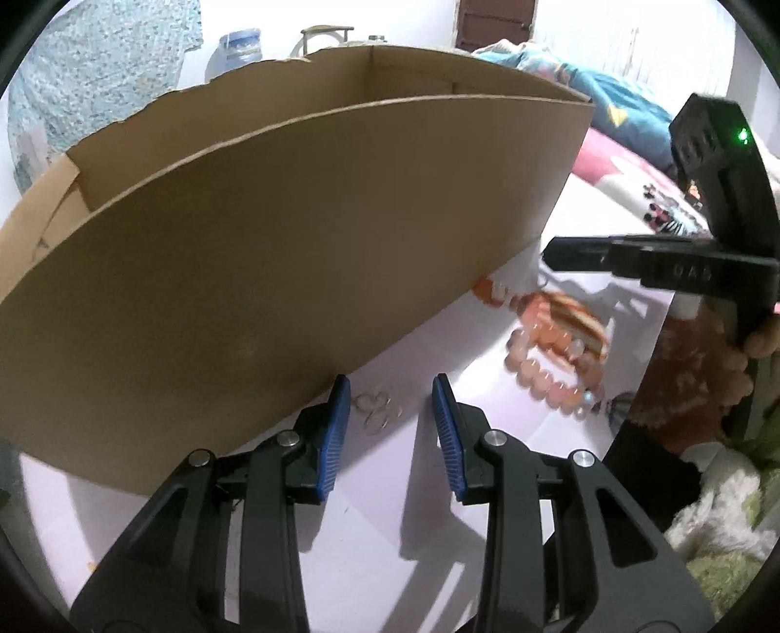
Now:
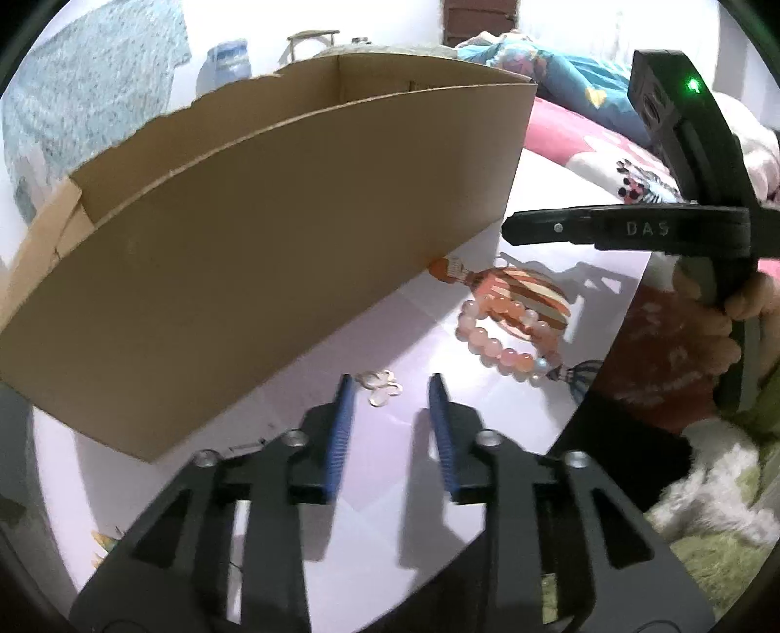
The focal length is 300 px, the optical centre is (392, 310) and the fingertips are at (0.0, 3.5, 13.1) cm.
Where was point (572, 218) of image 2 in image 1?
[614, 249]
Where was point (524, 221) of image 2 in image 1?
[570, 249]
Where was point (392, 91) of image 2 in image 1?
[437, 91]
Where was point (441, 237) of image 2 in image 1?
[483, 256]
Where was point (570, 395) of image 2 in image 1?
[608, 428]
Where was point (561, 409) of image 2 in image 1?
[600, 442]
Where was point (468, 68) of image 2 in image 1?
[519, 76]
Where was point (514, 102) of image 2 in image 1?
[570, 122]
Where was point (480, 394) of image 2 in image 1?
[531, 428]
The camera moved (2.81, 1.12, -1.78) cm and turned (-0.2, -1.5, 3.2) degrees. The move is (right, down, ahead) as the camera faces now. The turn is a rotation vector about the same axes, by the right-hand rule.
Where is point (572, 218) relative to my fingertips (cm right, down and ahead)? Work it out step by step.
Same point in image 1: (614, 249)
Lens distortion: too large to triangulate
Depth by eye ~ 13.4 cm
Right of the camera ~ 9.6 cm
Down from the camera ~ -4.9 cm
From the fingertips = (right, down, depth) - fingertips = (9.6, -4.9, 13.4) - (0.0, 3.5, 13.1) = (9.6, -8.4, 0.3) cm
If I closed now, would that point be between the fingertips? no
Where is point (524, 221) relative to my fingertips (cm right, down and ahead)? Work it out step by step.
Same point in image 1: (570, 249)
Lens distortion: too large to triangulate
Depth by eye ~ 16.1 cm
Right of the camera ~ 7.9 cm
Down from the camera ~ -5.3 cm
From the fingertips = (right, down, depth) - fingertips = (7.9, -5.3, 16.1) - (0.0, 3.5, 13.1) = (7.9, -8.8, 3.0) cm
If I closed now, would that point be between the fingertips? no
